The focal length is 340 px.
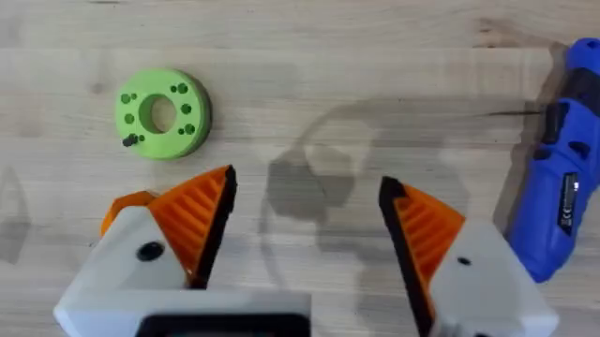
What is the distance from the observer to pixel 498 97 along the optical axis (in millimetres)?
309

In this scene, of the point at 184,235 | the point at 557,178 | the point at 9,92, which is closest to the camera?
the point at 184,235

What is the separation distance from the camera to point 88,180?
0.355m

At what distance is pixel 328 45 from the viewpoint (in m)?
0.320

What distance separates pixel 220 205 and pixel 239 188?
0.161 meters

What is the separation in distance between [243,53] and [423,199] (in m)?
0.227

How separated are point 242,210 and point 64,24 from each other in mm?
259

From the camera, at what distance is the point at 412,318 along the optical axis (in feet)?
1.094

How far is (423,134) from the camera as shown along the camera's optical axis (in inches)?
12.53

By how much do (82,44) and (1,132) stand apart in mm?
131

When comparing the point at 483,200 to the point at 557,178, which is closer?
the point at 557,178

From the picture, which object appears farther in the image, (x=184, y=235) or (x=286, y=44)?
(x=286, y=44)

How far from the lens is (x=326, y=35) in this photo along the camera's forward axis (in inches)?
12.59

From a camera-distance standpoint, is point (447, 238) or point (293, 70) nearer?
point (447, 238)

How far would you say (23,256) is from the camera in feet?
1.214

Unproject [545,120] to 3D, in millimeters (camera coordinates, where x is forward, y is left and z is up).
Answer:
(306, -215, 39)

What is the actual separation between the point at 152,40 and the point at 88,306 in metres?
0.283

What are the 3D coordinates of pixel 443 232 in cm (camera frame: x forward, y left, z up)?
(17.0, -6.9, -3.4)

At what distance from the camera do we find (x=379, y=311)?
1.103 ft

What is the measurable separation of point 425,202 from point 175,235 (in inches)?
5.04

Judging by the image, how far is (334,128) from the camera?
32.6 cm

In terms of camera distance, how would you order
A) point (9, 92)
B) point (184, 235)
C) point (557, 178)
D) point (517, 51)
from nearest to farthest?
point (184, 235) → point (557, 178) → point (517, 51) → point (9, 92)

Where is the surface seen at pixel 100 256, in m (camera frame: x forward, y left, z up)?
(0.146, 0.087, -0.039)
